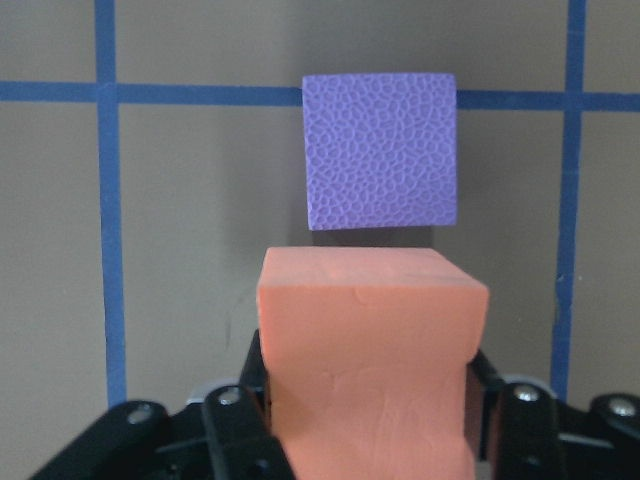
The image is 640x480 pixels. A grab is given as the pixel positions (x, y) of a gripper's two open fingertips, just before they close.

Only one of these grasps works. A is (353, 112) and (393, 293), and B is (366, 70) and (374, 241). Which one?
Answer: B

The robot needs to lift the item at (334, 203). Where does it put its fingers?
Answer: [[279, 161], [460, 153]]

